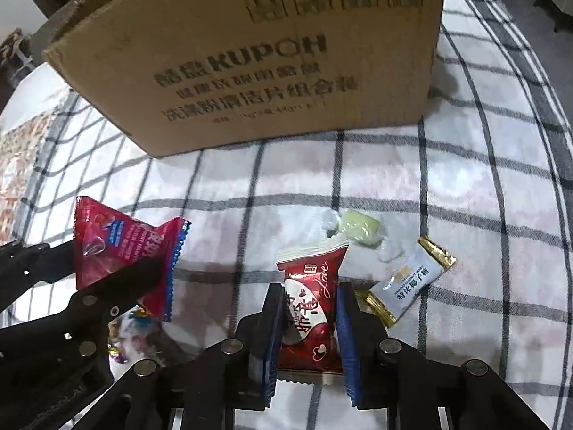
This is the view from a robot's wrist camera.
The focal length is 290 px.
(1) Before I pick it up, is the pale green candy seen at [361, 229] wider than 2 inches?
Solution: no
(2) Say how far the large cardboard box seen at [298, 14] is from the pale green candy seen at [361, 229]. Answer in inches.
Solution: ~5.0 inches
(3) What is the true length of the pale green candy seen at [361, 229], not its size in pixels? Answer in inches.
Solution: ~1.1 inches
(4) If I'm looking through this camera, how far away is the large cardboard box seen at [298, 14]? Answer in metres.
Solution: ~0.113 metres
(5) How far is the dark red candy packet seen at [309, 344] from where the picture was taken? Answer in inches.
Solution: ~4.2 inches
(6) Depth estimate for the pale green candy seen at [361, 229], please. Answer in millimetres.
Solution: ~177 millimetres
